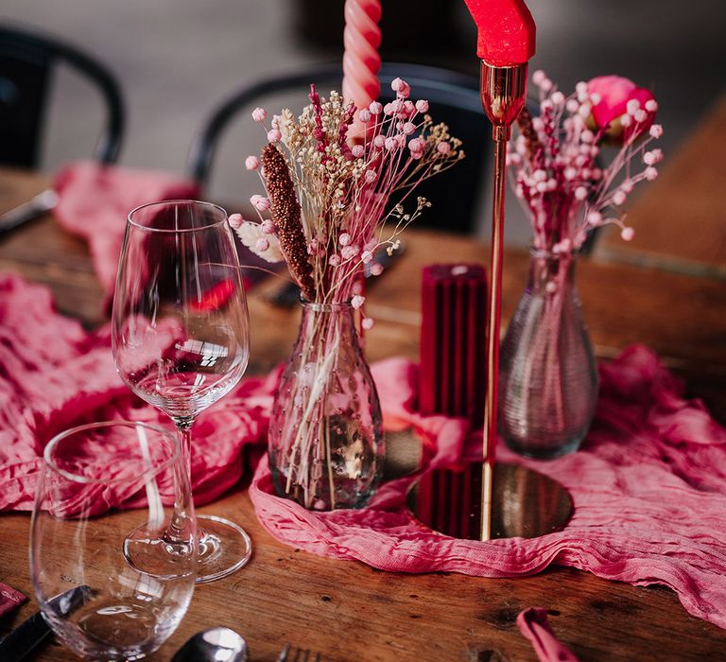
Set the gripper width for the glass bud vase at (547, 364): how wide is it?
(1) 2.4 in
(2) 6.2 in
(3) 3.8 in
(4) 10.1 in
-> 1
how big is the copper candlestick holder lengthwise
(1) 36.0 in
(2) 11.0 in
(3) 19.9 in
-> 2
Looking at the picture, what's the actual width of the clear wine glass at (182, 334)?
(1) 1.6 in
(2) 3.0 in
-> 2
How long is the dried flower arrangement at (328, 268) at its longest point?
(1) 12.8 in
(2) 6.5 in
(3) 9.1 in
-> 3
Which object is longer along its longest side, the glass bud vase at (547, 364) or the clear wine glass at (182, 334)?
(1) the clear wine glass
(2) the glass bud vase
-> 1
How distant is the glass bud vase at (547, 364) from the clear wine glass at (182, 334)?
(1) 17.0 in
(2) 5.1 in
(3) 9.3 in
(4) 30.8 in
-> 3
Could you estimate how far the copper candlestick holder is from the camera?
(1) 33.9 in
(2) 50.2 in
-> 1
